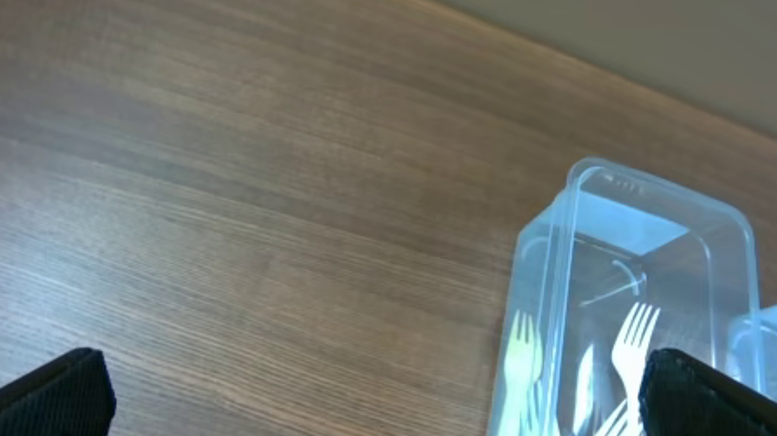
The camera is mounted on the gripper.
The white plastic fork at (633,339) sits 15.4 inches from the gripper's fingertips.
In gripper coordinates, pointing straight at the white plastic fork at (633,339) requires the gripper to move down.
